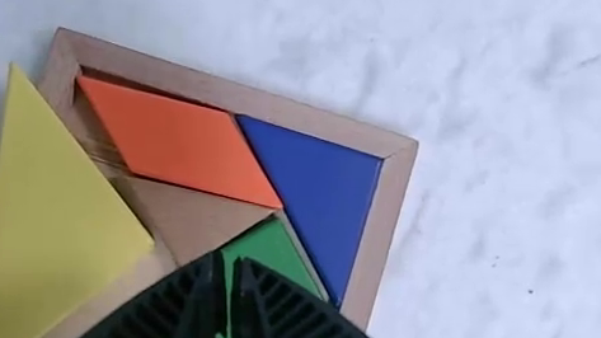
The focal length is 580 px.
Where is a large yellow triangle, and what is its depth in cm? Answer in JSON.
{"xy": [50, 219], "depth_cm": 17.5}
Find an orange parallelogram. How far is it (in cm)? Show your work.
Pixel: (181, 142)
Edges: (169, 183), (190, 103)
Size in pixels = sqrt((190 - 169)^2 + (183 - 103)^2) = 83 px
True size: about 2.6 cm
Distance = focal length * true size / size in pixels = 580 * 2.6 / 83 = 18.2 cm
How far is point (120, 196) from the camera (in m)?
0.179
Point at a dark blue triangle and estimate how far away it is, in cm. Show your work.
Pixel: (330, 195)
Edges: (285, 212), (383, 160)
Size in pixels = sqrt((383 - 285)^2 + (212 - 160)^2) = 111 px
True size: about 3.6 cm
Distance = focal length * true size / size in pixels = 580 * 3.6 / 111 = 18.8 cm
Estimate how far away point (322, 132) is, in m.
0.186
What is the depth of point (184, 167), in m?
0.183
